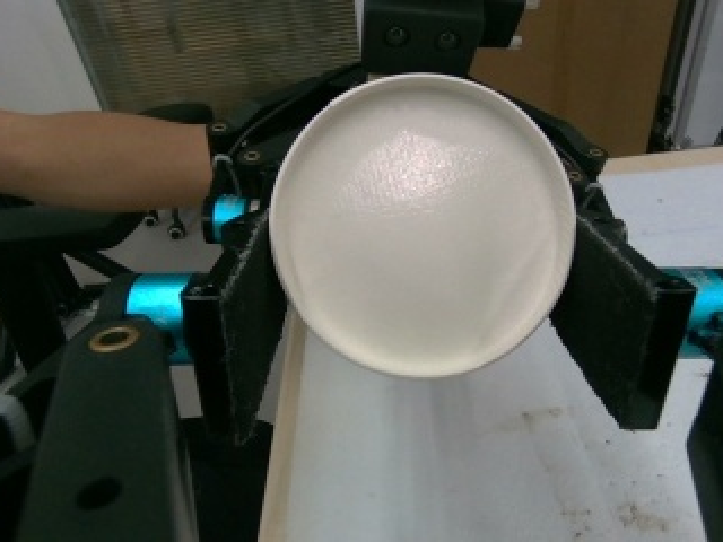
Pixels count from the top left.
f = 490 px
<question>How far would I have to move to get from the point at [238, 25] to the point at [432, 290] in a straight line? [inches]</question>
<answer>About 88.4 inches</answer>
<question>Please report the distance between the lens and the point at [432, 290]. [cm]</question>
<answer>About 9.6 centimetres</answer>
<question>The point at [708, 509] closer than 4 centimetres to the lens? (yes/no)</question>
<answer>No</answer>
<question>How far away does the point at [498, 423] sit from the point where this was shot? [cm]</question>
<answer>About 29.0 centimetres</answer>
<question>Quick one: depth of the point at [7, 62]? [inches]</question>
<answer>About 79.3 inches</answer>
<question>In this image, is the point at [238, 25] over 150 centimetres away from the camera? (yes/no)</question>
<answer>Yes</answer>
